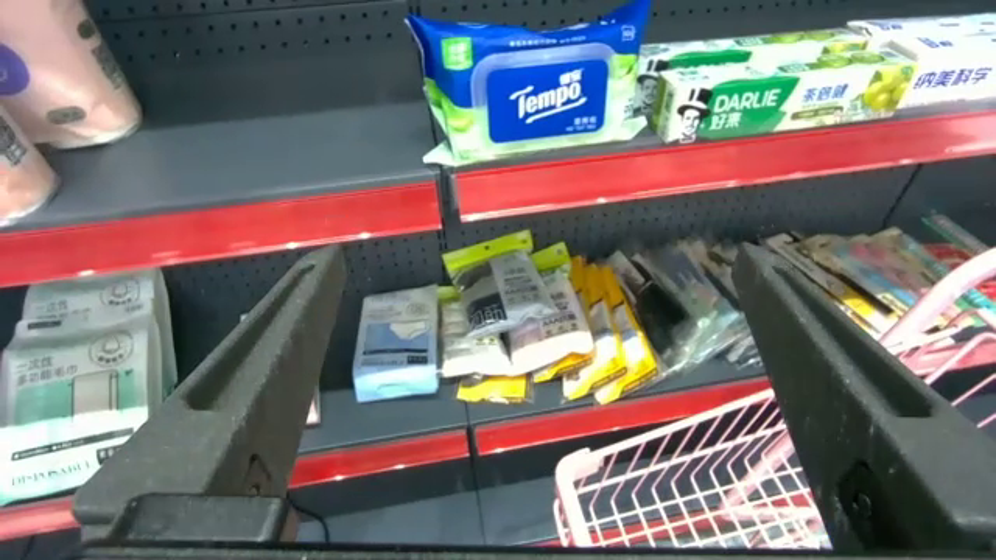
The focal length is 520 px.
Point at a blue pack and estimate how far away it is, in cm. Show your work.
Location: (526, 87)
Opposite edges: (425, 90), (635, 75)
Size in pixels = √((635 − 425)² + (90 − 75)²) = 211 px
Actual size ≈ 16.6 cm
Depth = focal length × actual size ÷ size in pixels = 520 × 16.6 ÷ 211 = 40.9 cm
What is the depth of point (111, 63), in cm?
46.7
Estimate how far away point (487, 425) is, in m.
0.731
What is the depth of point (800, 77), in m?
0.436
